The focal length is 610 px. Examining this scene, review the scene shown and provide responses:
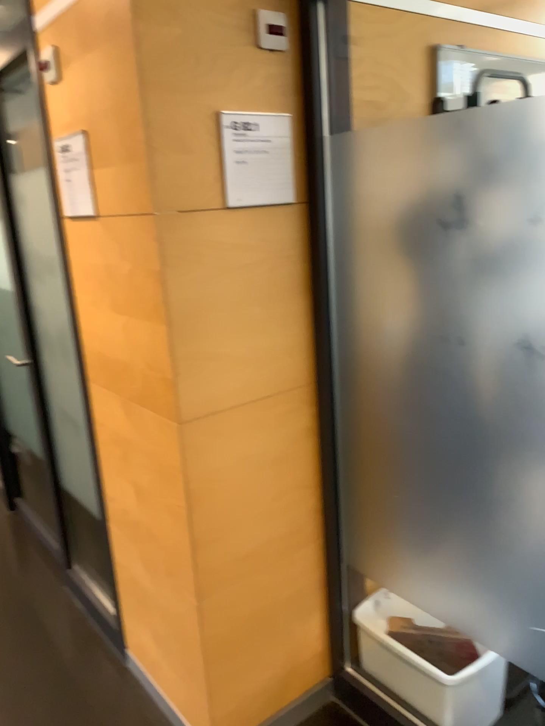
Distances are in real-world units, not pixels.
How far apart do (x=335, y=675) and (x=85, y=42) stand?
198 cm

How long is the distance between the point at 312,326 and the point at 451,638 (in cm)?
101

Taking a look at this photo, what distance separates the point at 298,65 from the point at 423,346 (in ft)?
2.55

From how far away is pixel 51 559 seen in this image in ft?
9.57

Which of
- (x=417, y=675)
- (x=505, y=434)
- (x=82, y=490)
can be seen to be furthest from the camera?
(x=82, y=490)

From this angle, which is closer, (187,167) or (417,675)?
(187,167)

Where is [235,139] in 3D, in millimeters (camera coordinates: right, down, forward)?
(-84, -510, 1435)

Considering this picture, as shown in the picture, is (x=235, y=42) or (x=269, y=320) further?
(x=269, y=320)

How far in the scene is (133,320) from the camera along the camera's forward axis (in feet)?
5.32

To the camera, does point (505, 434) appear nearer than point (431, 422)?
Yes

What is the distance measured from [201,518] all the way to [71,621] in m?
1.25

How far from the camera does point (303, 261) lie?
1.62 metres

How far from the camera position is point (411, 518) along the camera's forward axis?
160 centimetres

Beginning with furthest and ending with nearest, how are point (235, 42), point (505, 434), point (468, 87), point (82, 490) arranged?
point (82, 490) > point (468, 87) > point (235, 42) > point (505, 434)

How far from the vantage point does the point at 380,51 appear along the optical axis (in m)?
1.71

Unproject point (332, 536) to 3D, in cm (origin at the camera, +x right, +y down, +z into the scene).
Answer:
(19, 56, 187)

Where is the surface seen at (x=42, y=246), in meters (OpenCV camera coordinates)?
(-0.87, -0.41, 2.31)

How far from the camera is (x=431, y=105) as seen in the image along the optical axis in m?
1.76

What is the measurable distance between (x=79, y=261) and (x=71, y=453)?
0.85m

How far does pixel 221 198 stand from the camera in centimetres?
145

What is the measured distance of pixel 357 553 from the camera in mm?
1826

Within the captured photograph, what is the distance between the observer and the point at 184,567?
170cm

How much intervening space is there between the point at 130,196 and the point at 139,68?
299 mm
